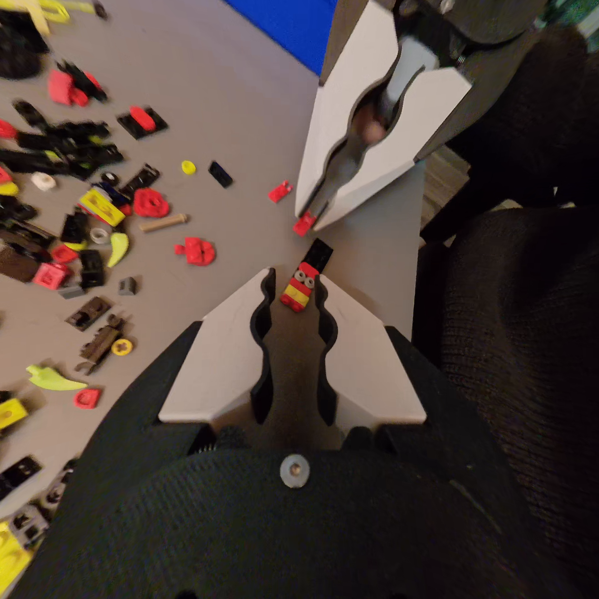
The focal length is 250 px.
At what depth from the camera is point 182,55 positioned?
19.4 centimetres

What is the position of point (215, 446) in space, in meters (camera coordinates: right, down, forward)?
(-0.021, 0.038, 0.064)

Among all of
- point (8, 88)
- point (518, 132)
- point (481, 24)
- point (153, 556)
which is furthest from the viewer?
point (518, 132)

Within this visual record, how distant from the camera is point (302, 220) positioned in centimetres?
15.6

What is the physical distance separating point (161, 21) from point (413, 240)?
27.4 cm

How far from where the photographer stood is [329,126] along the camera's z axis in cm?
13.3

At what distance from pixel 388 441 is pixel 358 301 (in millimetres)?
138

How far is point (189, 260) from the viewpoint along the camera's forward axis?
14.2 cm

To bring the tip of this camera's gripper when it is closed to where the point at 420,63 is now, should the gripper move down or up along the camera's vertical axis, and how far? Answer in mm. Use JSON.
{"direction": "up", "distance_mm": 117}

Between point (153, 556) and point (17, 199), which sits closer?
point (153, 556)

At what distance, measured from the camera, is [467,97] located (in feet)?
0.411

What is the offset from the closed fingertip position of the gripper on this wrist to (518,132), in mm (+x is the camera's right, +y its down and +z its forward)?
(199, -138, 76)

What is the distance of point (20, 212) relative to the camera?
121mm

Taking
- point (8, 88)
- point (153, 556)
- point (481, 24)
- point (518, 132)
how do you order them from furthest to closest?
point (518, 132)
point (8, 88)
point (481, 24)
point (153, 556)

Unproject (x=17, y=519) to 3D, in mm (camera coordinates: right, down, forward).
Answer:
(-102, 80, 91)

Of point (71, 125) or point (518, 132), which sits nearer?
point (71, 125)

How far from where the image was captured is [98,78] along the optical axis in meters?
0.159

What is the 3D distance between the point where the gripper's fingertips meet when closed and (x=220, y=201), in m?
0.076

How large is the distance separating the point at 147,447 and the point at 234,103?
24.0 centimetres

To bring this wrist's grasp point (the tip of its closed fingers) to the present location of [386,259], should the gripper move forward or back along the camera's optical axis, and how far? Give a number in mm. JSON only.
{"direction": "forward", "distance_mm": 67}

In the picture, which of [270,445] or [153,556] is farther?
[270,445]

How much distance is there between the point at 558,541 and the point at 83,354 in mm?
224

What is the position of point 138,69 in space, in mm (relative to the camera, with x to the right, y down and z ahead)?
(-111, -159, 174)

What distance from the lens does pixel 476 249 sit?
21.4cm

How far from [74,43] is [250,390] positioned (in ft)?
0.803

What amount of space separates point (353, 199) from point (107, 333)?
143 millimetres

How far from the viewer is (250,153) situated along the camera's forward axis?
0.193 metres
